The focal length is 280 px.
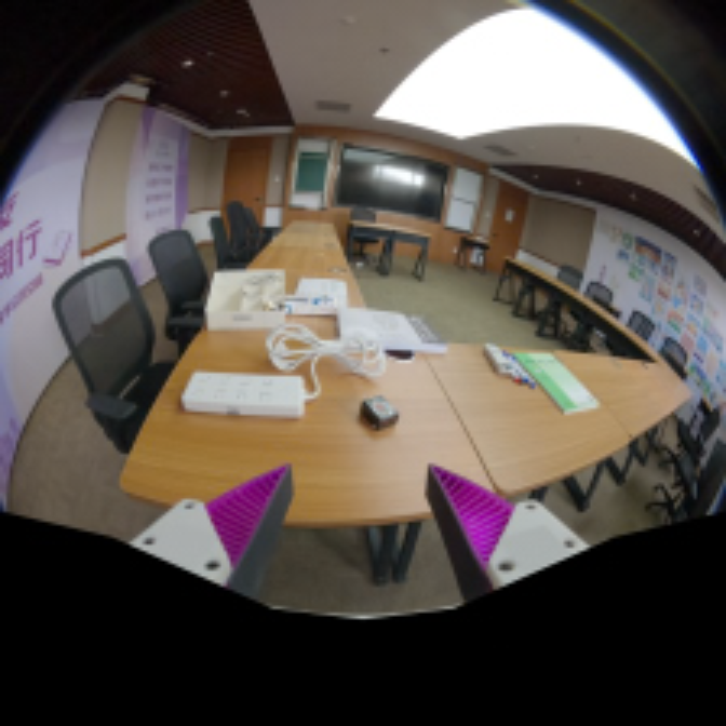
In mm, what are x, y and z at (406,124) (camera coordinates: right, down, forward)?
(718, -3936, 3392)

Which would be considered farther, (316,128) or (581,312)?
(316,128)

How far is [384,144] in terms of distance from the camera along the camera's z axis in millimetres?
4276

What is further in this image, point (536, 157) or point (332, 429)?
point (536, 157)

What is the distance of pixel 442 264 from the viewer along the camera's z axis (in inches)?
229.18

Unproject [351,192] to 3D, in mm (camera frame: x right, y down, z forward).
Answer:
(-229, -3272, 4794)

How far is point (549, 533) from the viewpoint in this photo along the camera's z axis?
0.226 feet

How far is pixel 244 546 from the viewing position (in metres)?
0.074

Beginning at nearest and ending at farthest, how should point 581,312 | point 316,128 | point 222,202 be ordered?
point 581,312
point 316,128
point 222,202

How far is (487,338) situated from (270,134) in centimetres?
526.3

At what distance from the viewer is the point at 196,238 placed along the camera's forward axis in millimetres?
4243

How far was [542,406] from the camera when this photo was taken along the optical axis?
1.944 feet

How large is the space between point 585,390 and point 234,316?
3.418 ft

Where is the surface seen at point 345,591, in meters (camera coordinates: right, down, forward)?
(-0.066, 0.825, 0.761)

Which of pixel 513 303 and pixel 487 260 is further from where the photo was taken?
pixel 487 260

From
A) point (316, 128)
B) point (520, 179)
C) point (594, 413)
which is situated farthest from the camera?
point (520, 179)

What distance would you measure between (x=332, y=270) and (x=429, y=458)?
3.408 feet

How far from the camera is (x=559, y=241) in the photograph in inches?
189.67

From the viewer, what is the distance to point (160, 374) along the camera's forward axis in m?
0.946

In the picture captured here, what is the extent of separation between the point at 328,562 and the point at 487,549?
1059 mm

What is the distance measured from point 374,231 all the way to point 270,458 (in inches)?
153.35

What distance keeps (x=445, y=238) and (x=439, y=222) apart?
0.413m

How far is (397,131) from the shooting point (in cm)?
388.4
